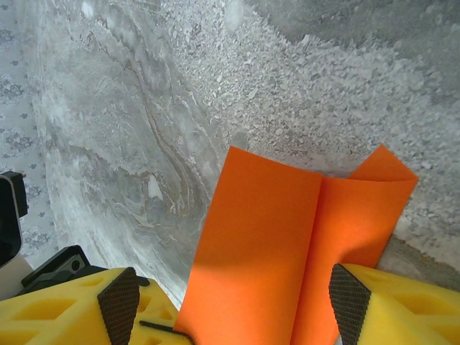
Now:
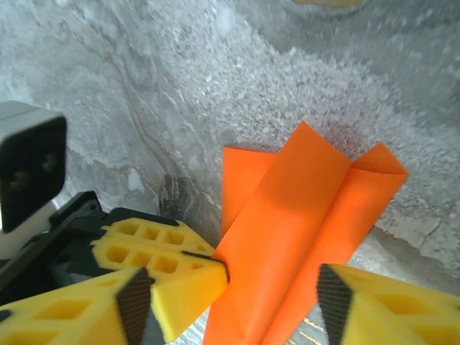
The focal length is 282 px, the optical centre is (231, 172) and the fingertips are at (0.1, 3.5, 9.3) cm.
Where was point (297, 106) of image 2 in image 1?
[313, 103]
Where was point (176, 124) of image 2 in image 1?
[189, 129]
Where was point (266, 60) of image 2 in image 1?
[277, 53]
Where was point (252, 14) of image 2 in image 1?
[261, 2]
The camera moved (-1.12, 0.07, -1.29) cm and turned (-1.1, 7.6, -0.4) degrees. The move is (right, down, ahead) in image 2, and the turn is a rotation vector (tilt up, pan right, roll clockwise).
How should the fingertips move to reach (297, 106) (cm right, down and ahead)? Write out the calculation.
Match in image 1: (313, 103)
Lens distortion: small
With the camera's turn undone = (313, 103) rotated by (1.1, -7.6, 0.4) degrees = (274, 100)
Disparity in x = 274 - 297 = -23 px
Pixels from centre = 274 - 231 = 43 px
Depth = (focal length * move right - pixels from centre * move ahead) / disparity = (282 * (-1.12) - 43 * (-1.29)) / (-23) = (-315.84 - (-55.47)) / (-23) = -260.37 / (-23) = 11.3 cm
Right of the camera = (x - centre x) * depth / focal length = (297 - 231) * 11.3 / 282 = 2.6 cm
Down from the camera = (y - centre y) * depth / focal length = (106 - 172) * 11.3 / 282 = -2.6 cm
Offset = (right, down, depth) - fingertips = (2.6, -2.6, 11.3) - (0.1, 3.5, 9.3) = (2.5, -6.1, 2.0) cm
Between the fingers? no
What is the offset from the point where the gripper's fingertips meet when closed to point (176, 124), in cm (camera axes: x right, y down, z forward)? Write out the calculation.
Match in image 1: (189, 129)
Lens distortion: small
With the camera's turn undone = (189, 129) rotated by (1.1, -7.6, 0.4) degrees = (150, 122)
Disparity in x = 150 - 176 = -26 px
Pixels from centre = 150 - 231 = -81 px
Depth = (focal length * move right - pixels from centre * move ahead) / disparity = (282 * (-1.12) - (-81) * (-1.29)) / (-26) = (-315.84 - 104.49) / (-26) = -420.33 / (-26) = 16.2 cm
Right of the camera = (x - centre x) * depth / focal length = (176 - 231) * 16.2 / 282 = -3.2 cm
Down from the camera = (y - centre y) * depth / focal length = (124 - 172) * 16.2 / 282 = -2.8 cm
Offset = (right, down, depth) - fingertips = (-3.2, -2.8, 16.2) - (0.1, 3.5, 9.3) = (-3.3, -6.3, 6.9) cm
Between the fingers? no
